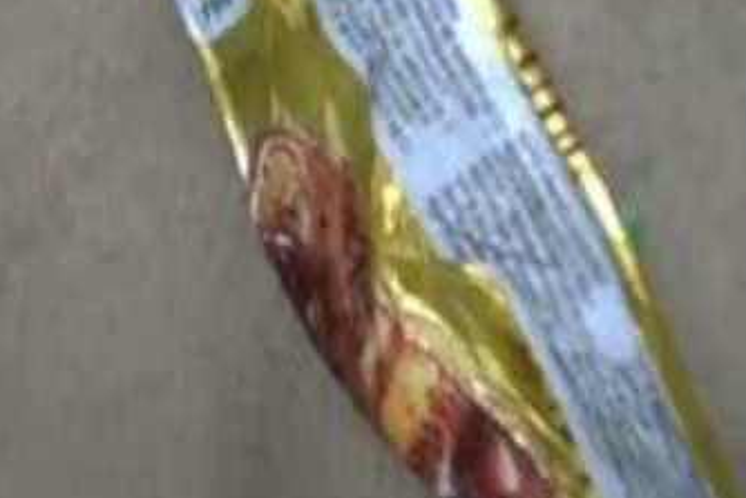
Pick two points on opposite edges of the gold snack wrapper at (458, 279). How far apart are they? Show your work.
Real span ≈ 6.9 cm
Edges: (317, 348), (615, 205)
Span in pixels = √((615 − 317)² + (348 − 205)²) = 331 px
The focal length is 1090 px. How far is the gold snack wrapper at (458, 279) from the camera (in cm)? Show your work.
Depth = focal length × real span / span in pixels = 1090 × 6.9 / 331 = 22.7 cm
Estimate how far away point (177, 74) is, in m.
0.261
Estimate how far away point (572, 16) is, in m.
0.252
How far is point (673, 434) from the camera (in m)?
0.213
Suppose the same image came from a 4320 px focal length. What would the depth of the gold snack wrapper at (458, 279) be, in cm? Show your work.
Depth = focal length × real span / span in pixels = 4320 × 6.9 / 331 = 90.1 cm
